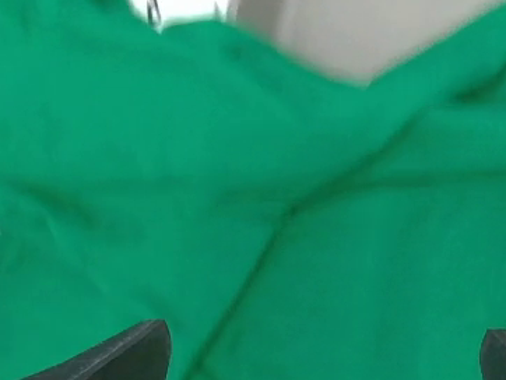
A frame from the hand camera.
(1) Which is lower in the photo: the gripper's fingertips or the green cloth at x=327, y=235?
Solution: In the photo, the gripper's fingertips appear lower than the green cloth at x=327, y=235.
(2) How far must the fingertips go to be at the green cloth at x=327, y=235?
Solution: 265 millimeters away.
